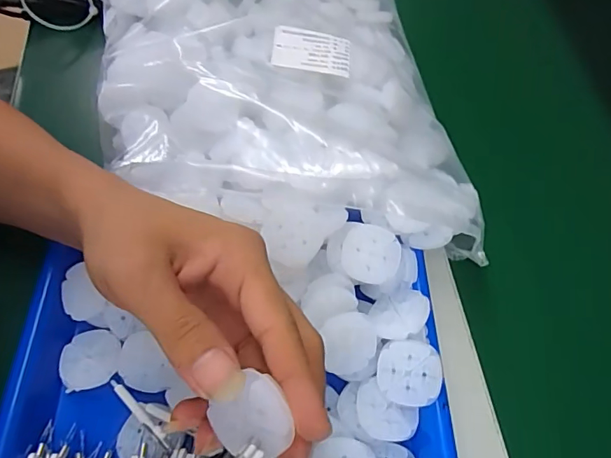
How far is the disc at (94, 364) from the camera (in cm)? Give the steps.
Edge pixels: (89, 330), (89, 389)
Physical span ≈ 3.6 cm
Span in the image = 389 − 330 = 59 px
Focal length ≈ 470 px
Distance = focal length × physical span / span in the image = 470 × 3.6 / 59 = 28.7 cm
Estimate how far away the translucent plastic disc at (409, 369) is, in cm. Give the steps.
Edge pixels: (409, 339), (409, 406)
Physical span ≈ 3.8 cm
Span in the image = 406 − 339 = 67 px
Distance = focal length × physical span / span in the image = 470 × 3.8 / 67 = 26.7 cm
